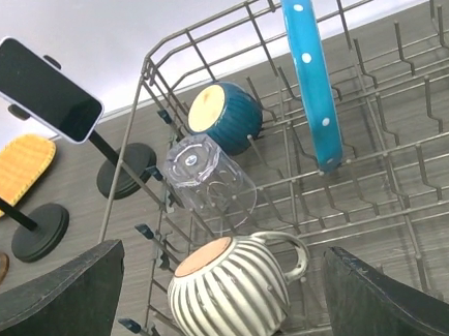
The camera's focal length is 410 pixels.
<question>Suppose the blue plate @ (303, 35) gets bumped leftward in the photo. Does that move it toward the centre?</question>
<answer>yes</answer>
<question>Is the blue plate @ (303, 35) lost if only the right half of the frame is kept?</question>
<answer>no</answer>
